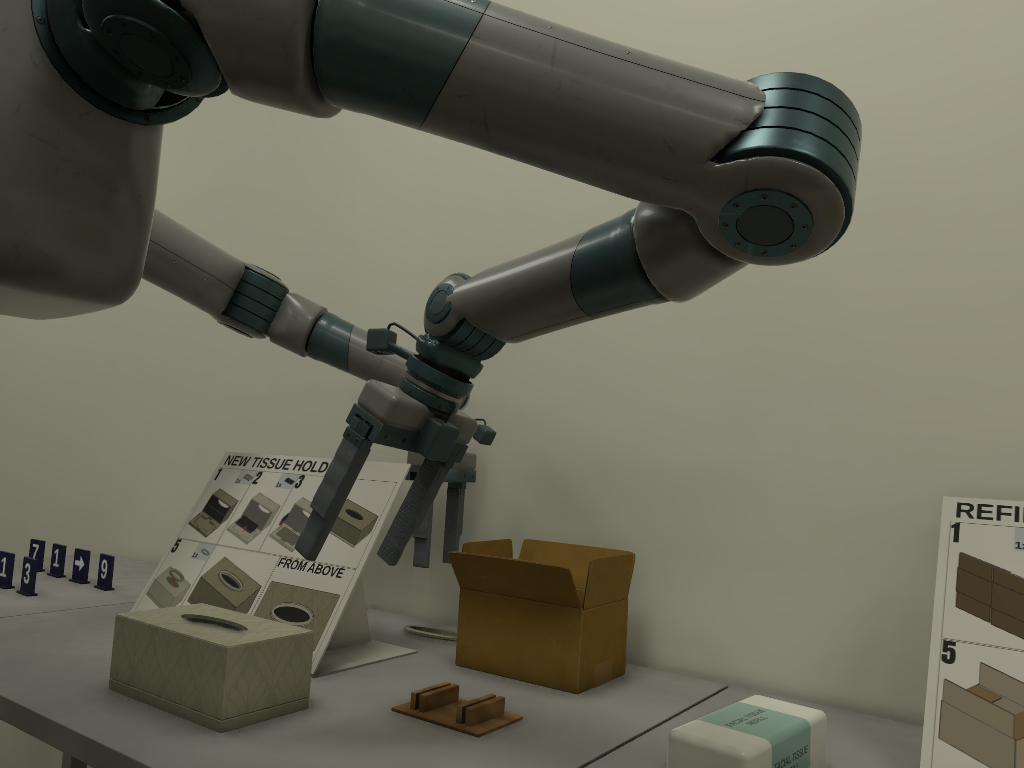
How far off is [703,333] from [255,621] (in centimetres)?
70.3

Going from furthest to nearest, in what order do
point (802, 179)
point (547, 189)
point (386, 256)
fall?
point (386, 256)
point (547, 189)
point (802, 179)

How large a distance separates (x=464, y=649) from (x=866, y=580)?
0.520 meters

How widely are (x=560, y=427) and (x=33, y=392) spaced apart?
1783 millimetres

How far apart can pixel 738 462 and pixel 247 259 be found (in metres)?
1.199

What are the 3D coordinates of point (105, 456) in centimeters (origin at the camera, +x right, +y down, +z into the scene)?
(-103.5, 18.5, 204.7)

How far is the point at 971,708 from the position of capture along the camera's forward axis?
0.758m

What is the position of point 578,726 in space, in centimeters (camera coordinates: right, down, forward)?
(7.1, 36.5, 85.8)

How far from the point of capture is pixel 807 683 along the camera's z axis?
1.021m

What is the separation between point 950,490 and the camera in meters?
0.953

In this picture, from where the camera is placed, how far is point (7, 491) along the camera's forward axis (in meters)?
2.335

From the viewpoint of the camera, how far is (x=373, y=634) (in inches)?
48.68

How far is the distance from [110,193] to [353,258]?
3.214 ft

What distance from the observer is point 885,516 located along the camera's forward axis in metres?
0.990

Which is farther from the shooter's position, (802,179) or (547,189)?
(547,189)

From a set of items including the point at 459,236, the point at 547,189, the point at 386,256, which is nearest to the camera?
the point at 547,189

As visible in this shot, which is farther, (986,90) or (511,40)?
(986,90)

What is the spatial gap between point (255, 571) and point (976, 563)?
906 millimetres

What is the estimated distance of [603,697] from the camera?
97.0 cm

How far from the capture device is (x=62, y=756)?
6.593 ft

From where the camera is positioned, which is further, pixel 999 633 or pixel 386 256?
pixel 386 256

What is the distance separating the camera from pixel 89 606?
4.344 feet

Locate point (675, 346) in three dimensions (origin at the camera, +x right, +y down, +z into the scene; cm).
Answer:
(23.9, -5.5, 117.6)
